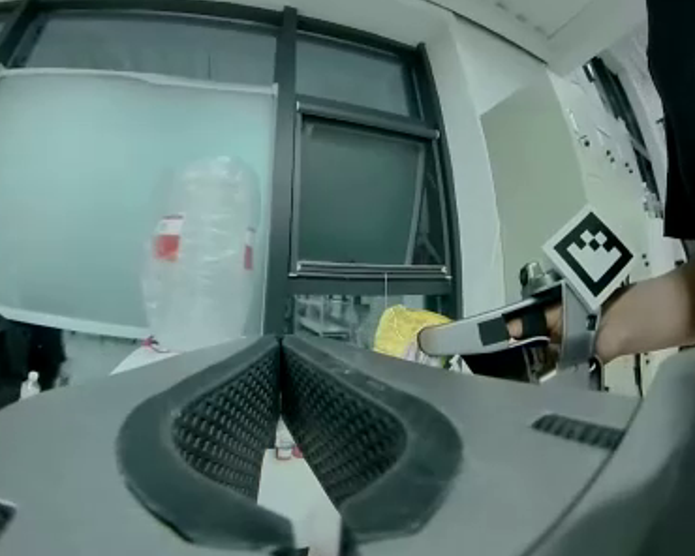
Question: Depth reading at the point at column 508, row 222? Answer in a sentence.
Answer: The camera sees the point at column 508, row 222 at a depth of 4.5 feet.

Question: The point at column 81, row 29 is how far from the point at column 489, row 109? Answer in a sentence.
Answer: A straight line from the point at column 489, row 109 to the point at column 81, row 29 would be 8.2 feet long.

Question: Pick the nearer of the point at column 66, row 179 and the point at column 339, row 325. Answer in a sentence.
Answer: Comparing how far the point at column 66, row 179 and the point at column 339, row 325 are from the camera, the nearer is the point at column 66, row 179.

Question: Give me the depth of the point at column 348, row 130. Answer in a sentence.
Answer: The scene depth at the point at column 348, row 130 is 4.9 feet.

Question: Find the real distance, not the image one, between the point at column 478, row 263 and the point at column 508, row 222. Answer in a sentence.
Answer: A straight line from the point at column 478, row 263 to the point at column 508, row 222 would be 0.9 feet long.

Question: Where along the depth axis is the point at column 478, row 263, counting from the camera? Answer in a sentence.
Answer: In camera coordinates, the point at column 478, row 263 has a depth of 5.0 feet.

